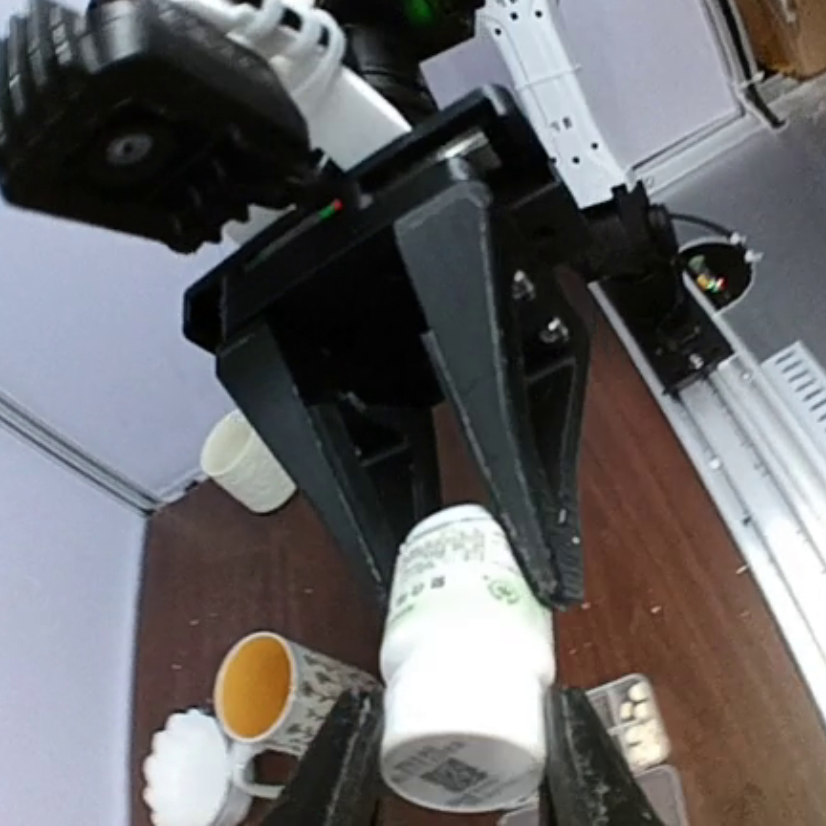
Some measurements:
<question>sideways offset the white bottle @ (469, 664) vs gripper
Use a full sentence.</question>
<answer>Lining my fingers up with the white bottle @ (469, 664) takes a sideways move of 0.1 cm right.</answer>
<question>For the tool to point directly at the white bottle @ (469, 664), does it move up or down in the camera picture? Use a full sentence.</question>
<answer>In the camera picture, the vertical way to aim at the white bottle @ (469, 664) is up.</answer>
